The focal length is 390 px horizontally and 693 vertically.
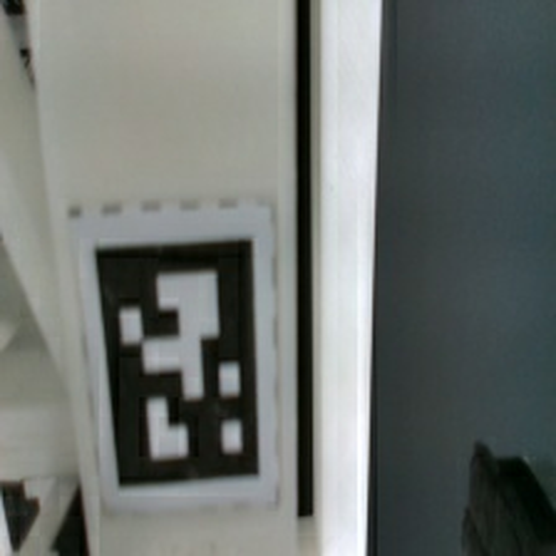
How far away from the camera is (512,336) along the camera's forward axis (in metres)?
0.197

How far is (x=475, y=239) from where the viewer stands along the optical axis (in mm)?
185

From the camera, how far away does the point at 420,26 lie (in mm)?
165

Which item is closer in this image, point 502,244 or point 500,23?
point 500,23

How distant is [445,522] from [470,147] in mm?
117

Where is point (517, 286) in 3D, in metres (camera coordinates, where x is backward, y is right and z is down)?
(-0.192, 0.115, 0.004)

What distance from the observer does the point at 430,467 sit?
20.9 cm

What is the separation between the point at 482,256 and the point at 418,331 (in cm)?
3.6

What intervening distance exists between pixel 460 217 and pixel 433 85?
0.038 metres

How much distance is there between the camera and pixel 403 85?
169mm

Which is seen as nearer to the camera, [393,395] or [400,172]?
[400,172]

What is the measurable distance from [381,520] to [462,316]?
76 millimetres

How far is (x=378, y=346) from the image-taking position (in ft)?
0.635

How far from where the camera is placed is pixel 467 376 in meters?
0.200

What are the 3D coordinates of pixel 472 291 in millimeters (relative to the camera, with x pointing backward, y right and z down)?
(-191, 93, 5)

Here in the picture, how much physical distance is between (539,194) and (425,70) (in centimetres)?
6.6

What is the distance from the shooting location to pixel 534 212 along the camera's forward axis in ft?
0.605

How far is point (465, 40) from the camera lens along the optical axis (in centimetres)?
16.7

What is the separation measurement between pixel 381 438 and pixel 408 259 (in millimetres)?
56

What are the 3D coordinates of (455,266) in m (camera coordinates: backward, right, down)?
(-0.188, 0.083, -0.002)
